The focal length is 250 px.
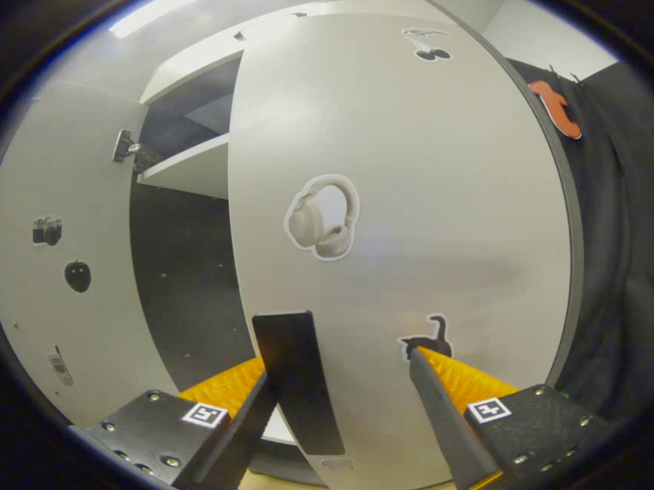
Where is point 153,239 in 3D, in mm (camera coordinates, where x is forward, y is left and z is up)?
(310, 272, 11)

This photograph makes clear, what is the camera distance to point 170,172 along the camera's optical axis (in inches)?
11.60

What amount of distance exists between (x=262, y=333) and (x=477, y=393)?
0.111 meters

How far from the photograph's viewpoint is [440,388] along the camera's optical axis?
0.278ft

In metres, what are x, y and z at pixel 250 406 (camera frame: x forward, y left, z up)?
(0.080, 0.035, -0.078)

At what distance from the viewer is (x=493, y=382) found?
0.078 meters

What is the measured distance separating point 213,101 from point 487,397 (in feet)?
1.761

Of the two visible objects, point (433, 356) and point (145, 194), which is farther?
point (145, 194)

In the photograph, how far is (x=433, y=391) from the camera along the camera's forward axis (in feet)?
0.293

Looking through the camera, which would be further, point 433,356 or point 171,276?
point 171,276

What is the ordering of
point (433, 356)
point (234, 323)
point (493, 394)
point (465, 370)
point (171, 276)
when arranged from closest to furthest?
1. point (493, 394)
2. point (465, 370)
3. point (433, 356)
4. point (171, 276)
5. point (234, 323)

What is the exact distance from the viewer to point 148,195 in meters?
0.306

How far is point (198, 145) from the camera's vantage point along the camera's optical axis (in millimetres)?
262

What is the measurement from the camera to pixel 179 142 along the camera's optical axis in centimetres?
36.0

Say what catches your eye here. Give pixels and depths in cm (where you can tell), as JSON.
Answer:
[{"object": "cabinet shelf", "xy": [193, 170], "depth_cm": 31.3}, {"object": "black handle", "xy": [298, 383]}]

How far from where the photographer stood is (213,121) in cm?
41.8

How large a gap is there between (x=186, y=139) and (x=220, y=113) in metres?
0.092

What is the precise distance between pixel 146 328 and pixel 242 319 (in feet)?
0.924
